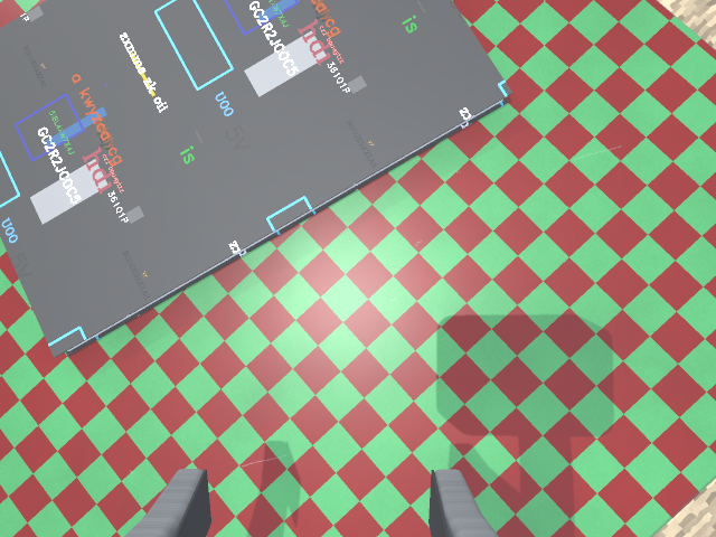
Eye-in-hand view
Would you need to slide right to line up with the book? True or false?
false
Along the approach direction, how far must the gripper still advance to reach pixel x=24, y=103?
116mm
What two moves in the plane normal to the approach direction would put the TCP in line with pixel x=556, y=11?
right 97mm, then up 150mm
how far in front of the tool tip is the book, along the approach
101mm
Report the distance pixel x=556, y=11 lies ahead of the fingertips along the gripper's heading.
115mm
